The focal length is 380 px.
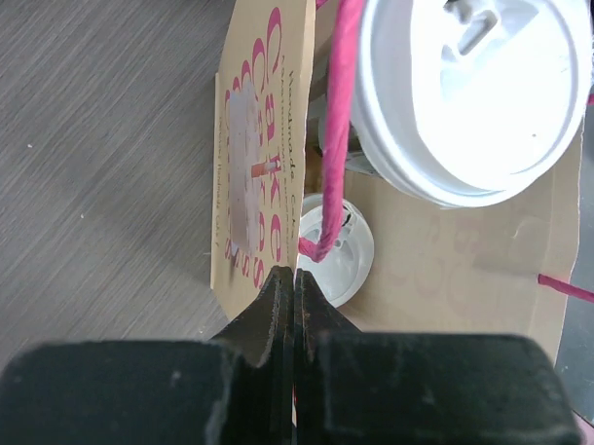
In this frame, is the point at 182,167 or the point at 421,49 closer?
the point at 421,49

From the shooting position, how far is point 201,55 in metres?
0.362

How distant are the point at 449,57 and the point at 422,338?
0.102 m

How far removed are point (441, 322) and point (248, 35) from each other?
0.226 m

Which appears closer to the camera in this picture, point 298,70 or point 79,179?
point 298,70

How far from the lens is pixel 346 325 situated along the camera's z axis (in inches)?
3.46

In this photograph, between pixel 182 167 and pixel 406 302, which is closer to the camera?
pixel 406 302

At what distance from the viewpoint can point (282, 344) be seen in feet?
0.263

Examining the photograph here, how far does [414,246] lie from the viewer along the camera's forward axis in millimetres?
309

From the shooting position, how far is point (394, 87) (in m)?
0.104

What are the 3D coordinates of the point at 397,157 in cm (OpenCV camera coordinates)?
(3.0, -1.9, 11.3)

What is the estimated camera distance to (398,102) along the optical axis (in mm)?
104

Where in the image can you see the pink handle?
(331, 138)

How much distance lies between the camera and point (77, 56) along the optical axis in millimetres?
336

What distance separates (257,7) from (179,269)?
0.265 metres

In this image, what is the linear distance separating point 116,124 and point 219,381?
0.368 m

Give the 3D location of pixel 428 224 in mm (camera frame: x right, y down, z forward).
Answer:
(101, 2, 292)

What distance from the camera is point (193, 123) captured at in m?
0.365
